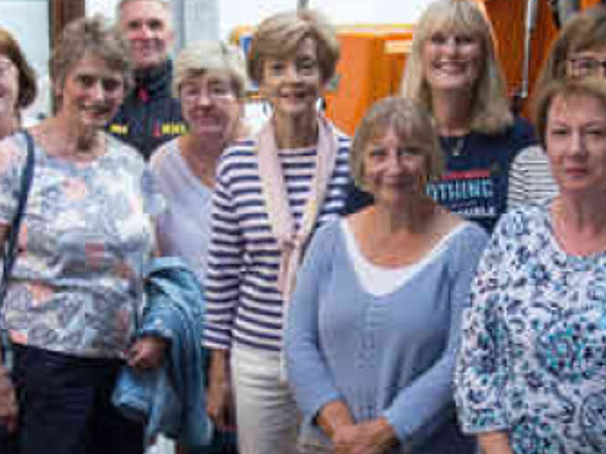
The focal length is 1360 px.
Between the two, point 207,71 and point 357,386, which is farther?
point 207,71

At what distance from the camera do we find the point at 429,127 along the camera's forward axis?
9.52 ft

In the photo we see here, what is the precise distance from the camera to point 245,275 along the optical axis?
342 centimetres

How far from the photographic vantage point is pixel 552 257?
254 centimetres

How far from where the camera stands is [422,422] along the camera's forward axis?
9.21 ft

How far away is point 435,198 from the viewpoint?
3138mm

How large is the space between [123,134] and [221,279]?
1.01 metres

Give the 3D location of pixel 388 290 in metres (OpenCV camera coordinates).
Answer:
(0.18, 0.13, 2.88)

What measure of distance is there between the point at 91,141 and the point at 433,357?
113cm

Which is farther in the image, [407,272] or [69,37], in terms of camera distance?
[69,37]

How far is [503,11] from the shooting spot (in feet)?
14.8

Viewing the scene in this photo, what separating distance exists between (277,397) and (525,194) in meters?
0.81

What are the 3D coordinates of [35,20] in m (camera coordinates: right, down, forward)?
(-1.56, -1.21, 8.14)

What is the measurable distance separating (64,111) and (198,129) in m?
0.48

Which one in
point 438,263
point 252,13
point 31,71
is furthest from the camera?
point 252,13

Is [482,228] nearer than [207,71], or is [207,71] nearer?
[482,228]

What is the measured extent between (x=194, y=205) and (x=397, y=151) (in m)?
1.13

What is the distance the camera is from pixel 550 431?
2.49 meters

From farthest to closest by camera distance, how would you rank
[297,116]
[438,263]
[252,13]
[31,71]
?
[252,13] > [31,71] > [297,116] > [438,263]

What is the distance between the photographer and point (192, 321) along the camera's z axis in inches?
139

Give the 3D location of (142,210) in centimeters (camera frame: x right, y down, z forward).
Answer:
(-41, -4, 352)

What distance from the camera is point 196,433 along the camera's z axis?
362 centimetres

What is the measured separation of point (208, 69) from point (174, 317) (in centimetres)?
70
